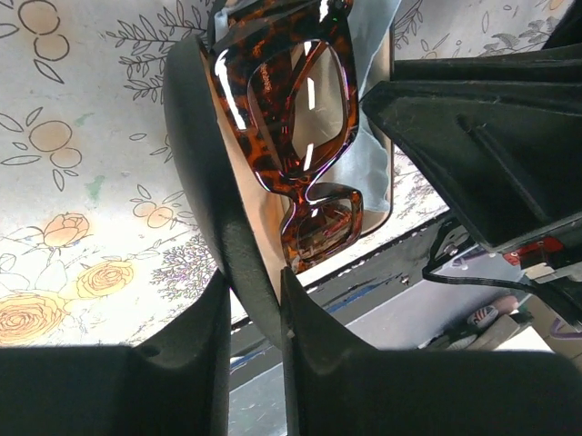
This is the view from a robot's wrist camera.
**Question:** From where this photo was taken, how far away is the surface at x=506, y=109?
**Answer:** About 13.5 centimetres.

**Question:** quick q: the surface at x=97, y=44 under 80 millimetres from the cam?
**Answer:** nope

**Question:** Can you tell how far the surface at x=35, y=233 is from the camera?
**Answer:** About 14.3 centimetres from the camera.

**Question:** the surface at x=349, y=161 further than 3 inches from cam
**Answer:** yep

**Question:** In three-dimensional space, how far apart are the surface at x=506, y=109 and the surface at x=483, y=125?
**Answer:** roughly 0.9 centimetres

